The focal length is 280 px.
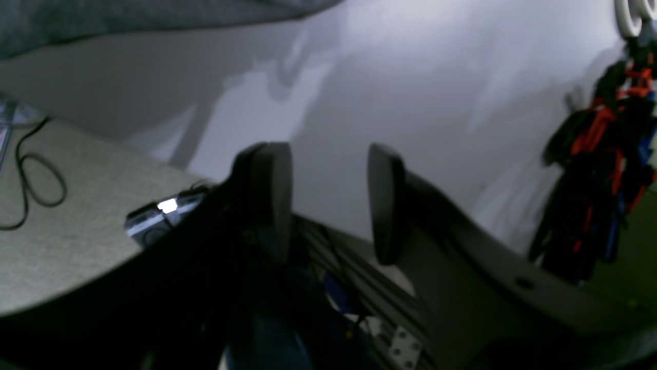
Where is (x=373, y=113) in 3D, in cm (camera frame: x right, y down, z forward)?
(4.3, -7.0, 27.5)

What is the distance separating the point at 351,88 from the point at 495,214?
0.330 metres

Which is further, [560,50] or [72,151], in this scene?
[72,151]

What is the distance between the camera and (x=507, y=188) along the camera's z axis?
17.20 inches

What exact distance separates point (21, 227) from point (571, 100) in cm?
125.4

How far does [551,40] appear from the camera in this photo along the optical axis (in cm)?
38.0

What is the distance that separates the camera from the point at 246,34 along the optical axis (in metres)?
0.201

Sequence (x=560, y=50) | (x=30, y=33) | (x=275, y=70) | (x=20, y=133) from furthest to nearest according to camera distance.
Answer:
(x=20, y=133) > (x=560, y=50) > (x=275, y=70) > (x=30, y=33)

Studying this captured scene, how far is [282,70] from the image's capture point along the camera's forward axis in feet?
0.723

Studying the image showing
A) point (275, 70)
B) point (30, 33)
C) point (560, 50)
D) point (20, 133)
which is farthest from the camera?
point (20, 133)

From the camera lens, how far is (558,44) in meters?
0.390

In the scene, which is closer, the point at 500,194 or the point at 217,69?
the point at 217,69

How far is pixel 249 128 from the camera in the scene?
8.63 inches

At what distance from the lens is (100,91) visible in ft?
0.554

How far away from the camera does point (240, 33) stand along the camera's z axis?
7.82 inches

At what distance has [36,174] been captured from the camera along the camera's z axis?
2.354 feet

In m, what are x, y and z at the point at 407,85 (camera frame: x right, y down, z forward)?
(0.080, -0.101, 0.286)

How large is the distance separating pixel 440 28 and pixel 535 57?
188mm

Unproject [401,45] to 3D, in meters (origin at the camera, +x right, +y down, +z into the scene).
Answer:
(0.070, -0.133, 0.269)

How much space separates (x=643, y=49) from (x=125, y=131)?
29.47 inches

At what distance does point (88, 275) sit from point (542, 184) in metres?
1.164

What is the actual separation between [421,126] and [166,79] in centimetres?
24.5

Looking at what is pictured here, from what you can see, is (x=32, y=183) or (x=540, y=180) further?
(x=32, y=183)
